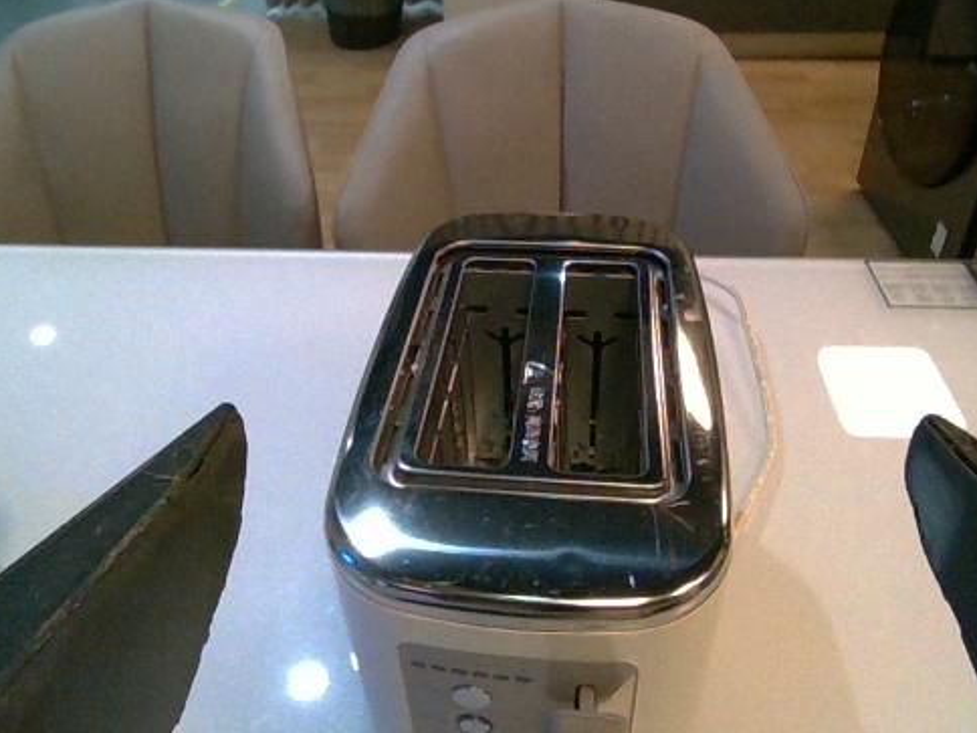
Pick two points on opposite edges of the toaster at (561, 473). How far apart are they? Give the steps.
True span ≈ 15.2 cm
Edges: (334, 473), (727, 473)
Apparent span = 727 - 334 = 393 px
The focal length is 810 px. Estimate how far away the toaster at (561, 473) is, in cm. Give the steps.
Depth = focal length * true span / apparent span = 810 * 15.2 / 393 = 31.3 cm
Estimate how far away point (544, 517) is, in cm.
29.0
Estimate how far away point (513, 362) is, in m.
0.46
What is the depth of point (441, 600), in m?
0.27
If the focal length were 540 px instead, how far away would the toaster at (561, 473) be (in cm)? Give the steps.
Depth = focal length * true span / apparent span = 540 * 15.2 / 393 = 20.9 cm
